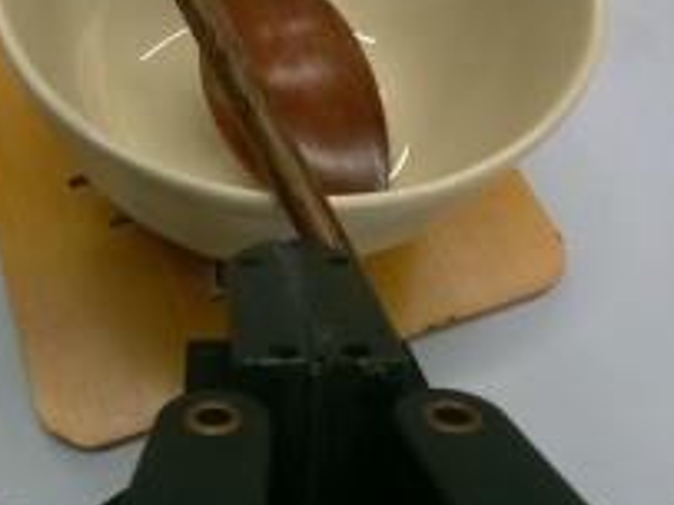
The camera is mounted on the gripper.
The real-world distance between pixel (420, 121) and pixel (87, 280) is approximately 94mm.
The distance from the camera to pixel (237, 476) is 62mm.
The scene depth at pixel (552, 18) is 157mm.
Pixel (566, 11) sits 153mm from the camera.
Out of pixel (44, 191) and pixel (41, 500), the one further from the camera is pixel (44, 191).
